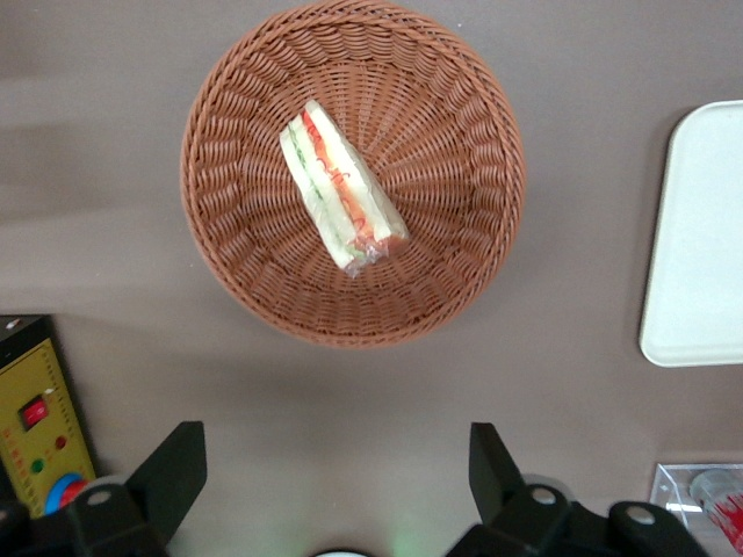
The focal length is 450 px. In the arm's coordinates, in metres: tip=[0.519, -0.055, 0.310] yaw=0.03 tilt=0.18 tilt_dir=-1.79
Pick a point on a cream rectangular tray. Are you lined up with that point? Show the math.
Cream rectangular tray: at (697, 232)
Spot straight below the gripper: (374, 234)
Offset right in the image ≈ 0.316 m
Offset up in the image ≈ 0.003 m
Image right, in the arm's axes = (cos(yaw), sin(yaw)) = (cos(0.03), sin(0.03)) = (1.000, 0.030)
Image up, in the arm's axes = (-sin(yaw), cos(yaw)) = (-0.030, 1.000)
Move = offset right × image right + offset up × image up = 0.316 × (1.000, 0.030) + 0.003 × (-0.030, 1.000) = (0.316, 0.012) m
Goal = tip + move = (0.519, -0.055) + (0.316, 0.012) = (0.835, -0.043) m
Length of the move = √(0.316² + 0.012²) = 0.316 m
Lined up (within 0.02 m)? 0.316 ≥ 0.02, so no
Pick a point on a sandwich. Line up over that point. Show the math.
Sandwich: at (340, 190)
Spot straight below the gripper: (374, 234)
Offset right in the image ≈ -0.020 m
Offset up in the image ≈ 0.058 m
Image right, in the arm's axes = (cos(yaw), sin(yaw)) = (cos(0.03), sin(0.03)) = (1.000, 0.030)
Image up, in the arm's axes = (-sin(yaw), cos(yaw)) = (-0.030, 1.000)
Move = offset right × image right + offset up × image up = -0.020 × (1.000, 0.030) + 0.058 × (-0.030, 1.000) = (-0.022, 0.057) m
Goal = tip + move = (0.519, -0.055) + (-0.022, 0.057) = (0.497, 0.002) m
Length of the move = √((-0.022)² + 0.057²) = 0.061 m
Already lined up (within 0.02 m)? 0.061 ≥ 0.02, so no
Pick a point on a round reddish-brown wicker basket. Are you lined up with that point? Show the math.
Round reddish-brown wicker basket: at (232, 232)
Spot straight below the gripper: (374, 234)
Offset right in the image ≈ -0.133 m
Offset up in the image ≈ 0.010 m
Image right, in the arm's axes = (cos(yaw), sin(yaw)) = (cos(0.03), sin(0.03)) = (1.000, 0.030)
Image up, in the arm's axes = (-sin(yaw), cos(yaw)) = (-0.030, 1.000)
Move = offset right × image right + offset up × image up = -0.133 × (1.000, 0.030) + 0.010 × (-0.030, 1.000) = (-0.133, 0.006) m
Goal = tip + move = (0.519, -0.055) + (-0.133, 0.006) = (0.386, -0.049) m
Length of the move = √((-0.133)² + 0.006²) = 0.133 m
Lined up (within 0.02 m)? 0.133 ≥ 0.02, so no
